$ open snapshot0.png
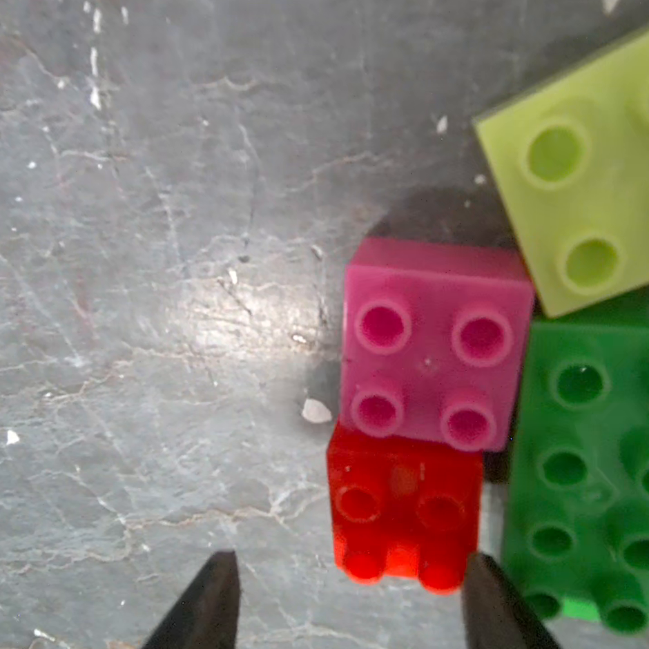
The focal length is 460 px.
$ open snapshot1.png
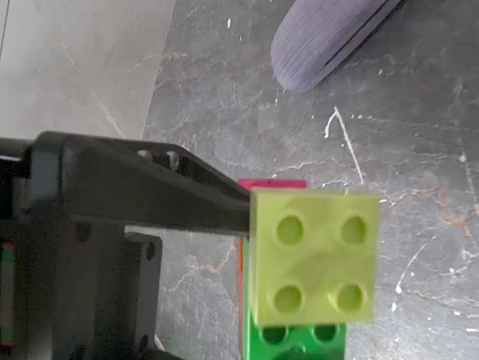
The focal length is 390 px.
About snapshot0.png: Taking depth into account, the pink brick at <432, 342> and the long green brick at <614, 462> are 3.8 cm apart.
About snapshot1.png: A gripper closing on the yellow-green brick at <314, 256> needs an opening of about 3.1 cm.
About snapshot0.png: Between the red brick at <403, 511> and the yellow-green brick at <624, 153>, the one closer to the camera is the yellow-green brick.
